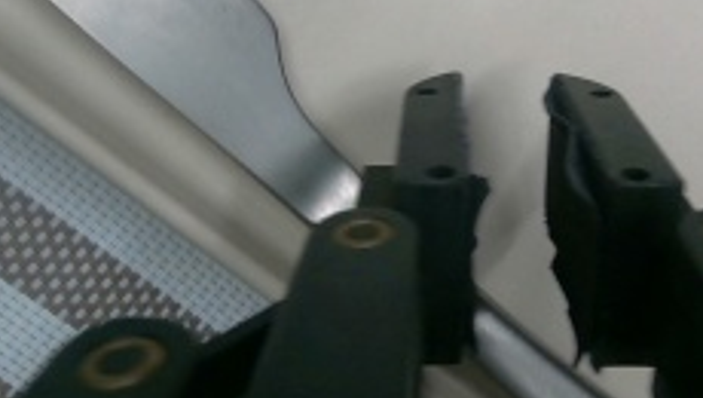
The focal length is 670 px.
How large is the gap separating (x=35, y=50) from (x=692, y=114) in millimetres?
111

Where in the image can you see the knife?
[181,22]

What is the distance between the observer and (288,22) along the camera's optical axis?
109mm

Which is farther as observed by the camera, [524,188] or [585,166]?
[524,188]

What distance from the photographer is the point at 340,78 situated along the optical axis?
0.110 m

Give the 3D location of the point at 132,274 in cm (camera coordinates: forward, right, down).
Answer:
(11.0, -3.3, 1.1)

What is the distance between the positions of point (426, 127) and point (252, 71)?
0.110ft

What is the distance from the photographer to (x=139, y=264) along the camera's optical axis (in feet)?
0.362

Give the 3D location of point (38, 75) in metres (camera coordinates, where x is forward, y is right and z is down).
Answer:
(0.098, -0.042, -0.017)

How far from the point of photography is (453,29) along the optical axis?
0.369ft

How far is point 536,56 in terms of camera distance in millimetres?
114

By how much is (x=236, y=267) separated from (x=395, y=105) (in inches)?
1.42

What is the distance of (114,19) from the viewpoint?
0.347 feet

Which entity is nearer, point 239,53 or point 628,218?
point 628,218

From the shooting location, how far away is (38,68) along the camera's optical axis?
3.89 inches

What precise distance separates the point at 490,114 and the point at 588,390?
0.051 m

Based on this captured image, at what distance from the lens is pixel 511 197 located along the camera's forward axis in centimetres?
11.4
